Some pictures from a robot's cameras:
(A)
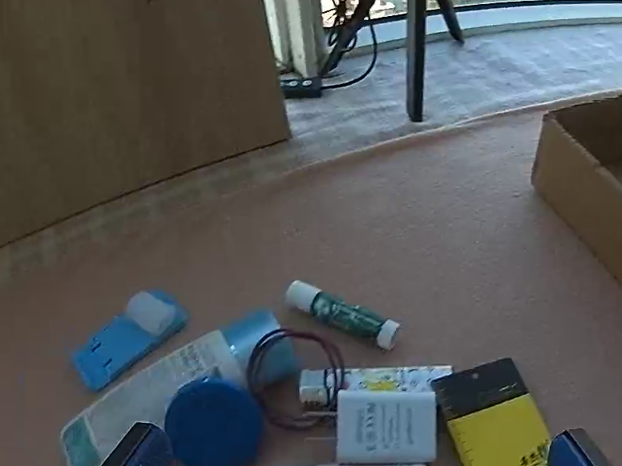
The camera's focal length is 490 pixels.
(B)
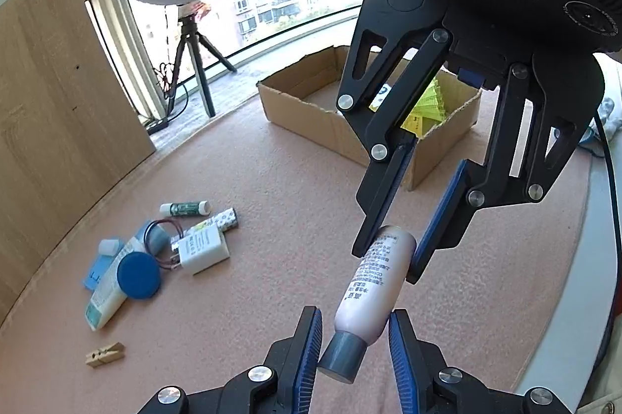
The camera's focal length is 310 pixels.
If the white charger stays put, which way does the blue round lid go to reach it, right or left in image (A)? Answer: Right.
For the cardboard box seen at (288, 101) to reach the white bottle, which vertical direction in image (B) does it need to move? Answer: Down.
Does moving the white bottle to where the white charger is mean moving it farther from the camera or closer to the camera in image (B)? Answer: Farther.
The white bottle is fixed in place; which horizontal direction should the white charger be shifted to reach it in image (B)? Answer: Right.
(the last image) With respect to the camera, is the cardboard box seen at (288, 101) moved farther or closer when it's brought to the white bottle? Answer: Closer.
